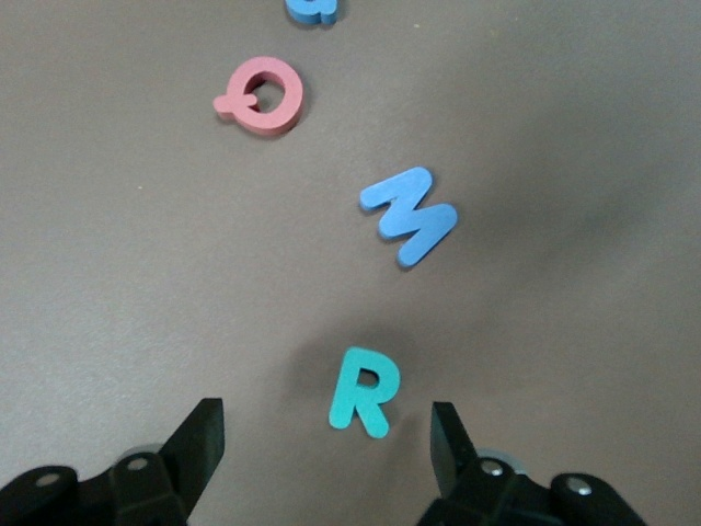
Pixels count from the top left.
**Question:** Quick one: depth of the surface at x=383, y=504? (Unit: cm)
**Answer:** Roughly 17.9 cm from the viewpoint.

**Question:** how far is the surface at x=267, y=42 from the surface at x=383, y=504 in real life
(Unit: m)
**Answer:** About 0.210 m apart.

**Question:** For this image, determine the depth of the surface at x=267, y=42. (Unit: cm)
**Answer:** It's about 19.1 cm away.

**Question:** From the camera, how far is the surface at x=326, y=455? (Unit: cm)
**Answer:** Approximately 18.0 cm.

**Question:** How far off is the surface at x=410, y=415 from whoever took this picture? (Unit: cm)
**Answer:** Its depth is about 18.2 cm.

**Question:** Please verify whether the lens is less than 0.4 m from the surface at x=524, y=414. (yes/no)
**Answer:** Yes

